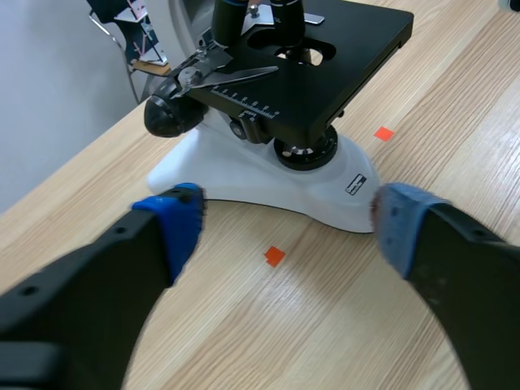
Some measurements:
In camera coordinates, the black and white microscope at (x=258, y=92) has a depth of 21.9cm.
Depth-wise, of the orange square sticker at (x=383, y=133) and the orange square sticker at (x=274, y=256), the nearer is the orange square sticker at (x=274, y=256).
